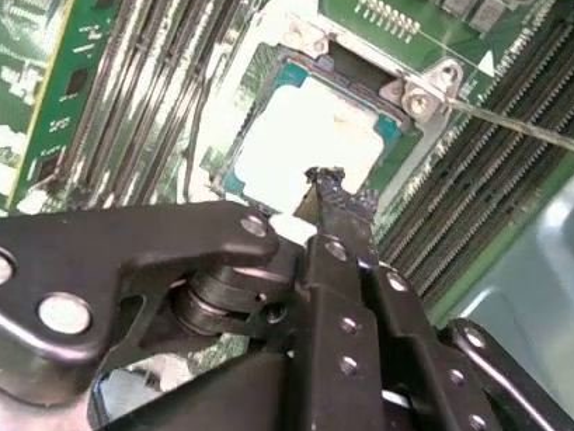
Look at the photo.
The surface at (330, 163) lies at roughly 199 mm from the camera.
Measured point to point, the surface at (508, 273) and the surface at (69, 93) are 172 mm apart.
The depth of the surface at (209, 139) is 203 mm.
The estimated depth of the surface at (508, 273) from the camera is 218 mm.
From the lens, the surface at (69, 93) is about 179 mm away.
